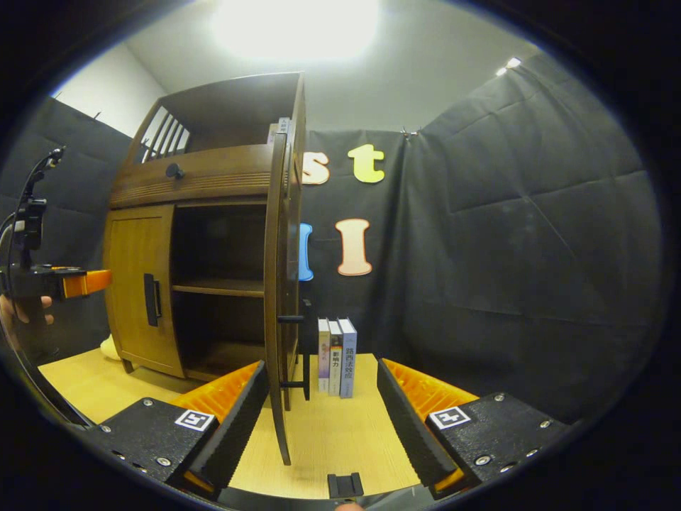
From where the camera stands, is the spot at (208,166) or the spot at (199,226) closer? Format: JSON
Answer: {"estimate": "spot at (208,166)"}
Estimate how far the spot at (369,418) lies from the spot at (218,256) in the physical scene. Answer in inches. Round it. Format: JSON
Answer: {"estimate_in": 27}
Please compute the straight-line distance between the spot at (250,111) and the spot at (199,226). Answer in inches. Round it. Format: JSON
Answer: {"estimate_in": 22}
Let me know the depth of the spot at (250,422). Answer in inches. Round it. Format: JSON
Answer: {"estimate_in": 3}
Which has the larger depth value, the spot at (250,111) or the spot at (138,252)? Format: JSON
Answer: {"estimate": "spot at (250,111)"}
